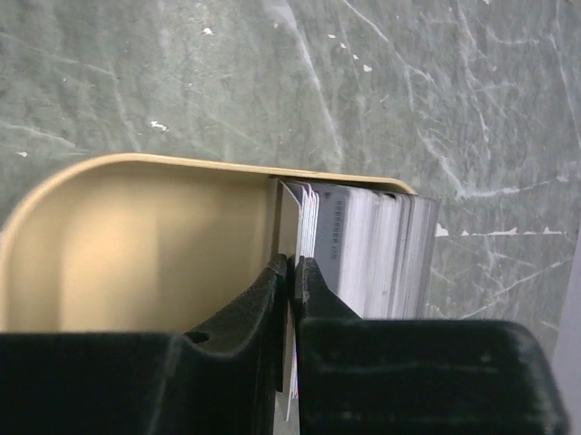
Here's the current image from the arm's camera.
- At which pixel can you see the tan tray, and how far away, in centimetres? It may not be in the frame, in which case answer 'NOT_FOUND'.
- 136,227, 17cm
